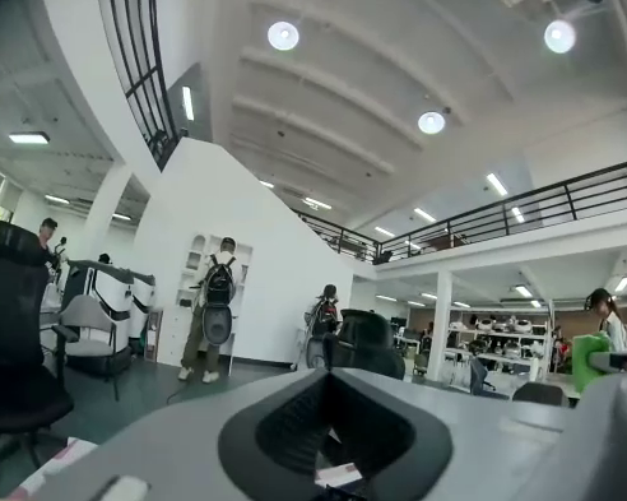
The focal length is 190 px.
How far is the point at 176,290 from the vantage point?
2.474 meters

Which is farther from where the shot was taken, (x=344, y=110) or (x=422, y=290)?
(x=422, y=290)

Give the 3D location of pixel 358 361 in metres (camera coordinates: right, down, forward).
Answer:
(0.200, 0.499, 0.760)

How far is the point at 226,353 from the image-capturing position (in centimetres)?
251.6

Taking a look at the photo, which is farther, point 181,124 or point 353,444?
point 181,124

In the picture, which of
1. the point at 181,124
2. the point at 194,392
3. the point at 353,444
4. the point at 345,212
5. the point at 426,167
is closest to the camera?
the point at 353,444

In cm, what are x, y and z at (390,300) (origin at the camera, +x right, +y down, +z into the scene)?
(274.4, 174.0, 633.7)

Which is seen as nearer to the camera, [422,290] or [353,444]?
[353,444]

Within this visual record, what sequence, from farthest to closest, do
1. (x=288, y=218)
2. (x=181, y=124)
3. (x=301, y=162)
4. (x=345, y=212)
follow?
(x=345, y=212)
(x=301, y=162)
(x=181, y=124)
(x=288, y=218)

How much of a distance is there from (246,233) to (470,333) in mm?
4652

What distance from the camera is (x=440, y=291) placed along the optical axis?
11.456 ft

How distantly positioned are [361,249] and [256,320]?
13.173ft

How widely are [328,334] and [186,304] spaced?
2.446 metres

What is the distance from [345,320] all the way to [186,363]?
82.89 inches

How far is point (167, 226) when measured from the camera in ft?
8.702

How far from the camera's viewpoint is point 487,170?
371.7 cm

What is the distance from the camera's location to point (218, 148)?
326.8 cm

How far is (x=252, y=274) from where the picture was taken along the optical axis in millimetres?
3013

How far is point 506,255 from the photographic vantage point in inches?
94.08

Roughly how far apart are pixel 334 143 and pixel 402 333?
6.711 m

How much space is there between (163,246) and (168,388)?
199.5cm

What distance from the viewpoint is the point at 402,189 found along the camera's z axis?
5.796 metres

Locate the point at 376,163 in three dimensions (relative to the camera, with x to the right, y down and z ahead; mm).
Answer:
(1993, -2864, 5887)
